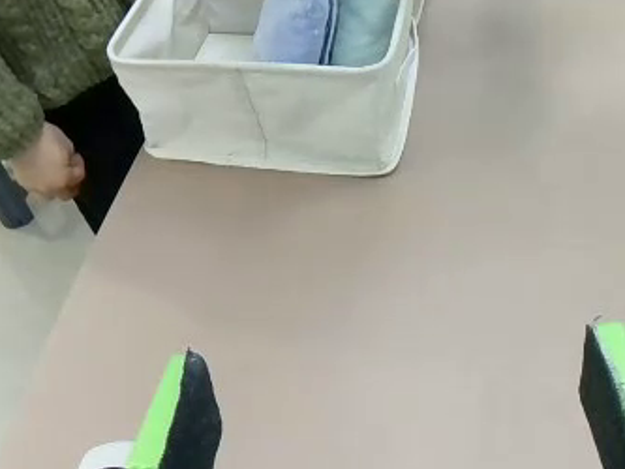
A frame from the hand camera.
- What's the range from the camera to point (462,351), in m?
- 0.558 metres
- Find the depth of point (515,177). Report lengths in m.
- 0.654 metres
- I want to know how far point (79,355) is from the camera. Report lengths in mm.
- 596 millimetres
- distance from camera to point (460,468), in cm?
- 50.3 centimetres
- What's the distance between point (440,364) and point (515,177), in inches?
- 8.4 inches
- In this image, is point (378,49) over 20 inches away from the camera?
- yep
